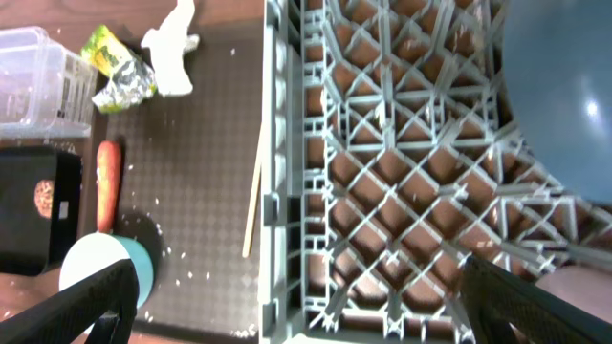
1. Does the grey rack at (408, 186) sit on the left-hand side of the gripper in this picture? Write 1 for yes and 0 for no.
0
2. How far does the hand need to go straight ahead to be even with the carrot?
about 12.9 inches
3. How big is the sideways gap from the hand to the carrot, and which way?
left 10.7 inches
4. Forward gap along the gripper's pointing direction between gripper tips and the grey rack?
about 8.8 inches
